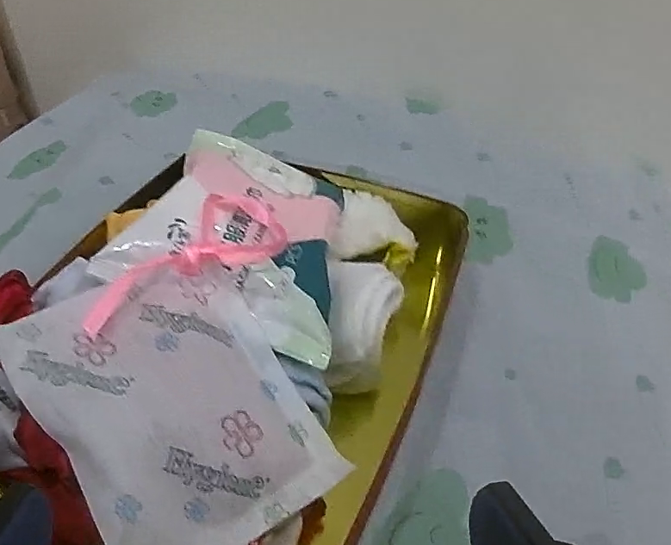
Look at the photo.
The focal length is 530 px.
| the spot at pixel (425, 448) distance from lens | 21 cm |
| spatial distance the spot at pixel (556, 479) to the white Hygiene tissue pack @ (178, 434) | 16 cm |
